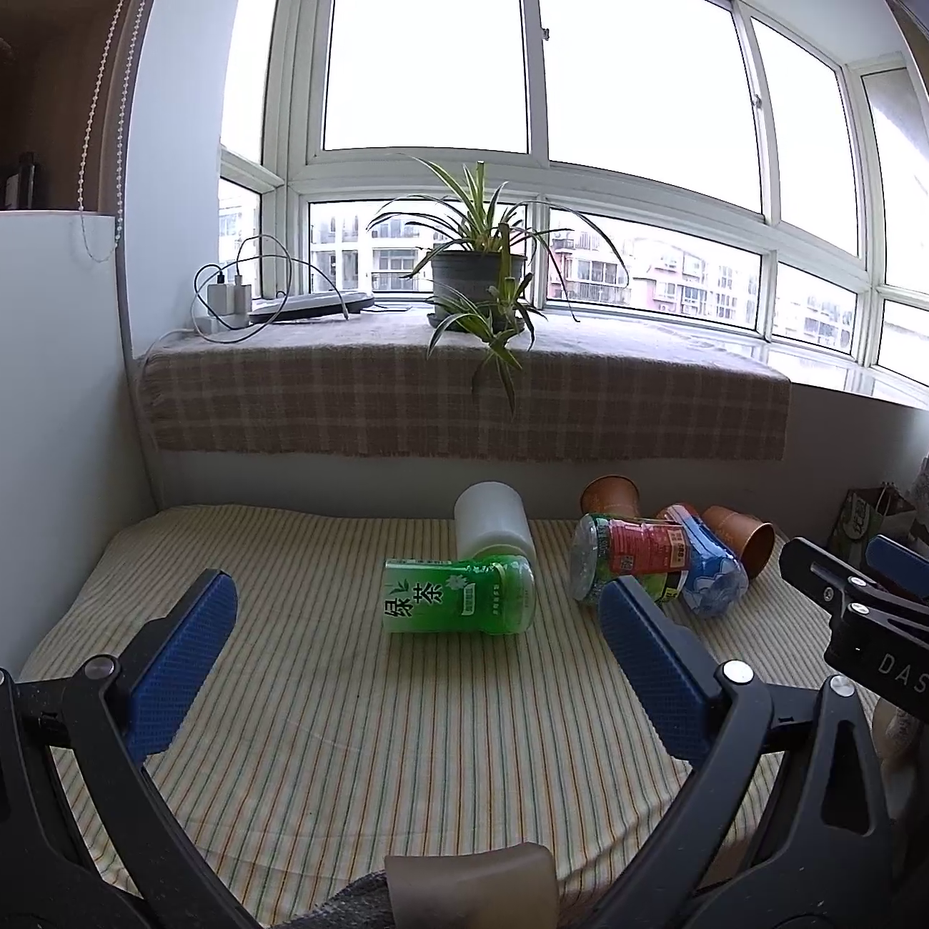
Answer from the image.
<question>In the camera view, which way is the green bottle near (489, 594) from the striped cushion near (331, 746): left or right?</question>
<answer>right</answer>
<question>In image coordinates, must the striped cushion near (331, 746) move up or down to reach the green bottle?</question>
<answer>up</answer>
